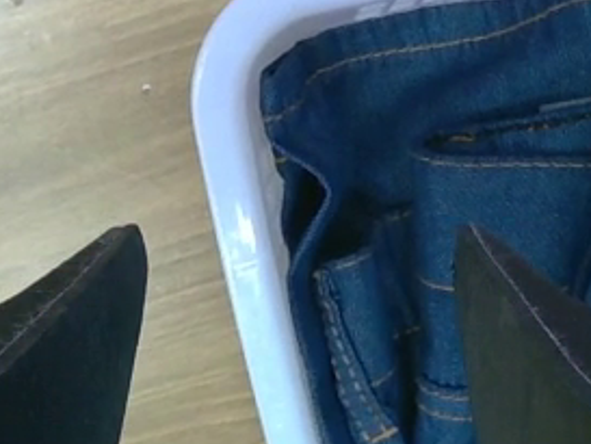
Question: Point 232,7 and point 189,46: which one is nearer to the camera? Reply in plain English.
Answer: The nearer one is point 232,7.

Question: Judging from the image, how far is point 336,284 from point 189,46? Reply in plain English.
Answer: Straight line: 12.2 cm.

Question: Estimate the camera's range to point 336,46. Reply in plain English.
Answer: About 26.0 cm.

Question: In this picture, how far from the camera is point 412,126? Reply in plain English.
Answer: 26.3 cm, roughly.

Question: Please give distance of point 418,217 from point 336,46. Reply in plain English.
Answer: Around 5.9 cm.

Question: Point 336,284 is how far from the camera? Reply in plain English.
Answer: Depth: 25.4 cm.

Question: How far does point 232,7 sit from point 412,126? Reply in plain English.
Answer: Estimated: 7.4 cm.

Question: From where this photo was taken, how far away is point 418,217? Reply in plain English.
Answer: Estimated at 24.7 cm.

